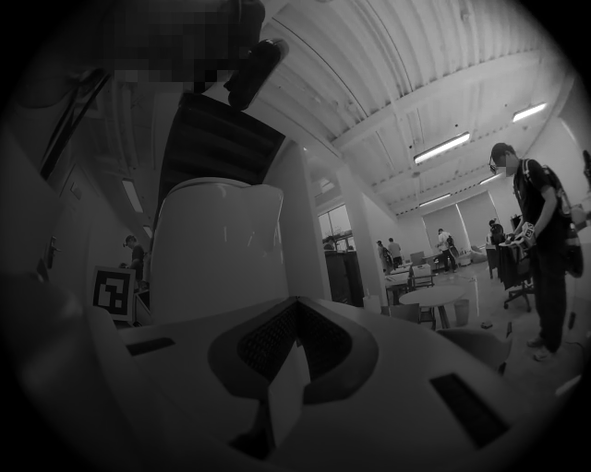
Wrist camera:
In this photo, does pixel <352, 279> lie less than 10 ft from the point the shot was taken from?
Yes.

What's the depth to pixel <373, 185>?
Roughly 11.5 ft.

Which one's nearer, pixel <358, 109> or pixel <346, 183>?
Pixel <358, 109>.

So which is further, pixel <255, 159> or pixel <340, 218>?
Pixel <340, 218>.

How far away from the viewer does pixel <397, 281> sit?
Roughly 5.8 ft.

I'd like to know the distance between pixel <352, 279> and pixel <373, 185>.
Roughly 9.5 ft.

